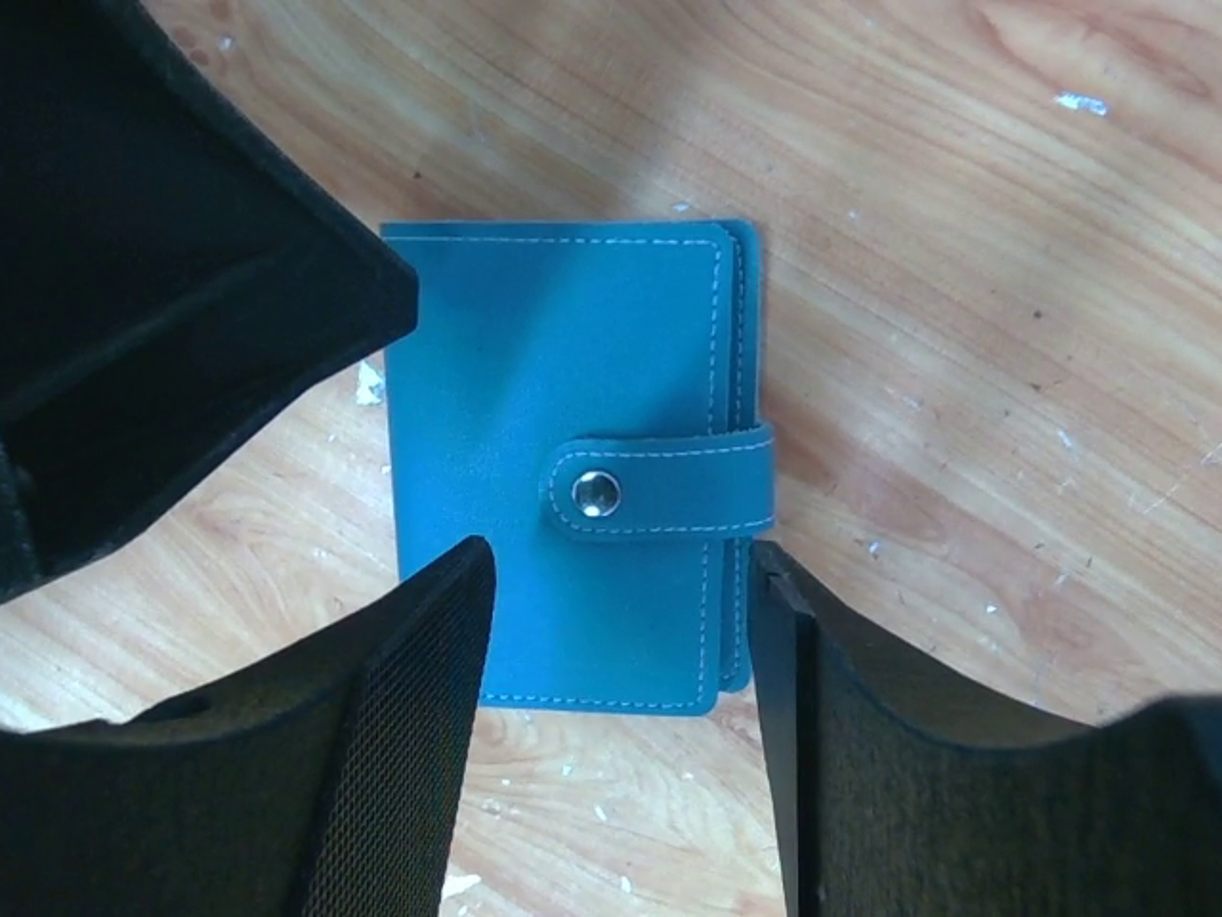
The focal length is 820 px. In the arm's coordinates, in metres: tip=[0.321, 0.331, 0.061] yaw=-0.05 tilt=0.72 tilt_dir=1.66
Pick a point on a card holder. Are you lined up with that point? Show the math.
Card holder: pixel (579, 430)
Going straight down, the gripper lands at: (633, 539)
Offset right in the image ≈ -0.011 m
Offset up in the image ≈ 0.021 m
Image right, in the arm's axes = (cos(yaw), sin(yaw)) = (cos(-0.05), sin(-0.05)) = (0.999, -0.050)
Image up, in the arm's axes = (-sin(yaw), cos(yaw)) = (0.050, 0.999)
Move = offset right × image right + offset up × image up = -0.011 × (0.999, -0.050) + 0.021 × (0.050, 0.999) = (-0.010, 0.022) m
Target = tip + move = (0.321, 0.331) + (-0.010, 0.022) = (0.311, 0.353) m
Length of the move = √((-0.010)² + 0.022²) = 0.024 m
Lined up (within 0.02 m)? 0.024 ≥ 0.02, so no
